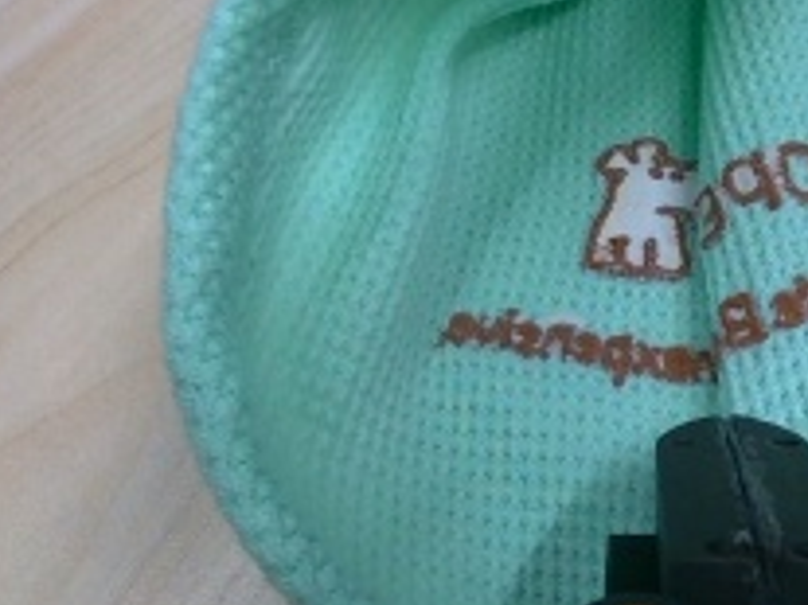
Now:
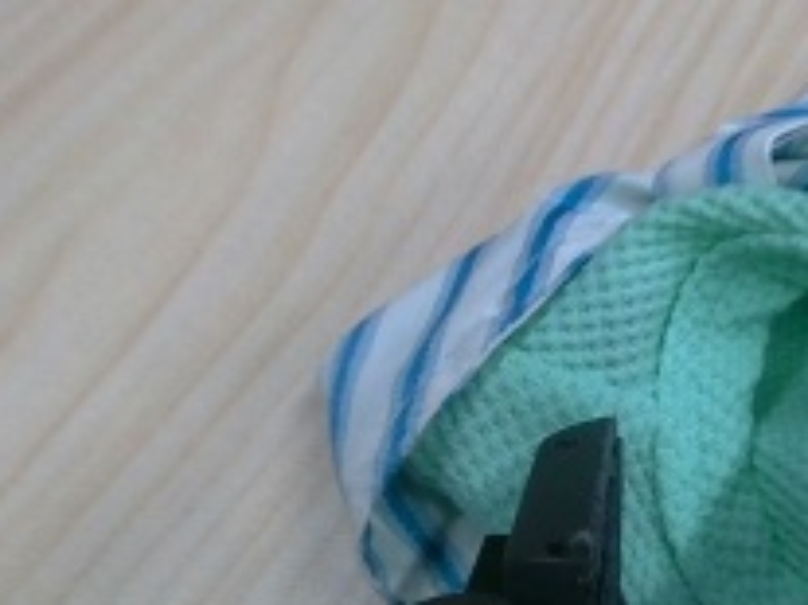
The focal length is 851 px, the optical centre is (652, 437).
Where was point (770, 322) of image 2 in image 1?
out of view
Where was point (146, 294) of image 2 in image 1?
out of view
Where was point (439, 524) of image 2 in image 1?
out of view
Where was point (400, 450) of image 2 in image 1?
out of view
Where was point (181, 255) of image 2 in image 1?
out of view
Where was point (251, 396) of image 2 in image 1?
out of view
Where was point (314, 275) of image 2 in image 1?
out of view
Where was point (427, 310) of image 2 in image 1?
out of view
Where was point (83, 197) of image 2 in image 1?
out of view
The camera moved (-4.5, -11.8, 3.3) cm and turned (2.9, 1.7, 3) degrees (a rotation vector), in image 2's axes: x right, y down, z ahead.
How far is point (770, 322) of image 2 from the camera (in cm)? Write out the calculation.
In image 1: out of view, so can't triangulate
Depth ≈ 11.7 cm
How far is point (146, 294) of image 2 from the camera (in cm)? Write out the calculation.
In image 1: out of view, so can't triangulate
Depth ≈ 13.9 cm
